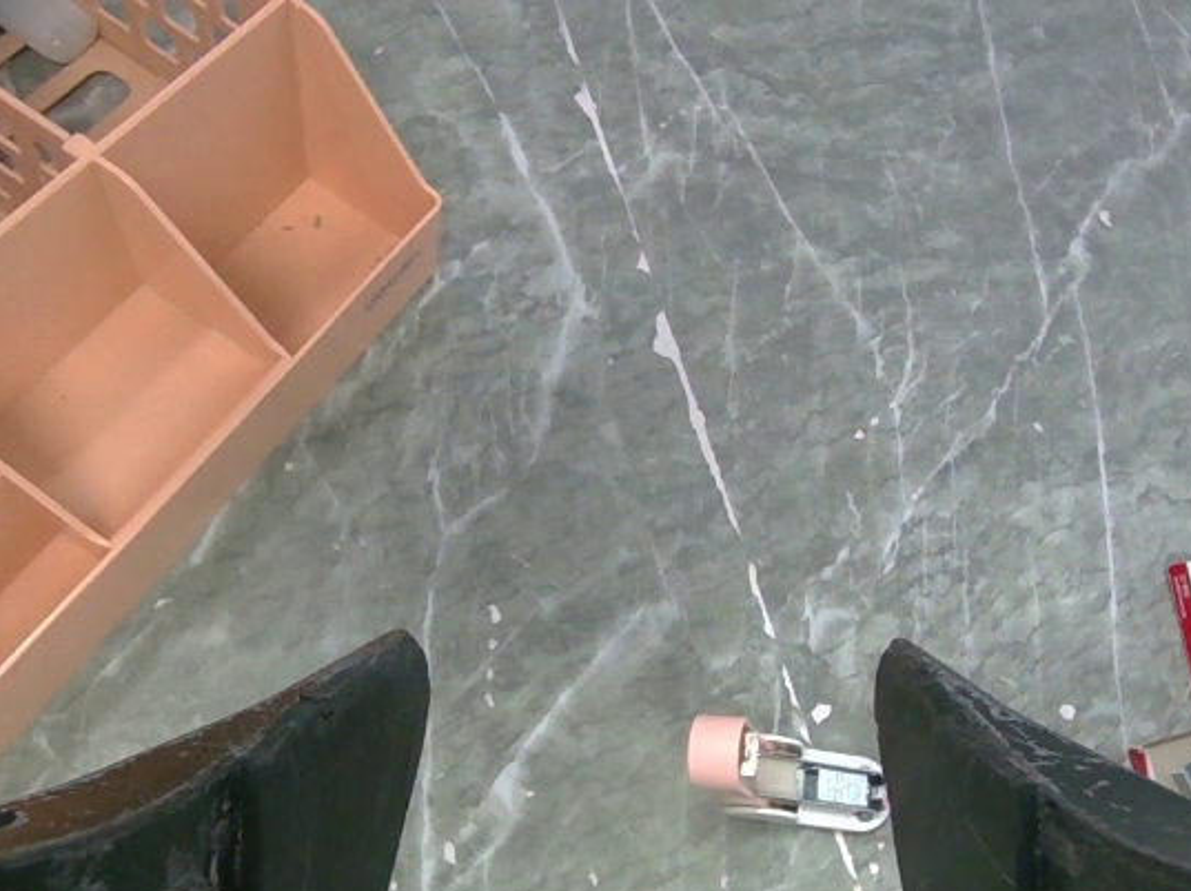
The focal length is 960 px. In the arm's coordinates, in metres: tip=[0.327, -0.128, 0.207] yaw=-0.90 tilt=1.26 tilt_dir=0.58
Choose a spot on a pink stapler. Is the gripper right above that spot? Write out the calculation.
Pink stapler: at (784, 781)
Spot straight below the gripper: (507, 785)
Gap right in the image ≈ 0.094 m
Gap up in the image ≈ 0.004 m
Image right, in the arm's axes = (cos(yaw), sin(yaw)) = (cos(-0.90), sin(-0.90)) = (0.622, -0.783)
Image up, in the arm's axes = (-sin(yaw), cos(yaw)) = (0.783, 0.622)
Move = gap right × image right + gap up × image up = 0.094 × (0.622, -0.783) + 0.004 × (0.783, 0.622) = (0.062, -0.071) m
Target = tip + move = (0.327, -0.128) + (0.062, -0.071) = (0.389, -0.199) m
Length of the move = √(0.062² + (-0.071)²) = 0.094 m
Lined up (within 0.02 m)? 0.094 ≥ 0.02, so no
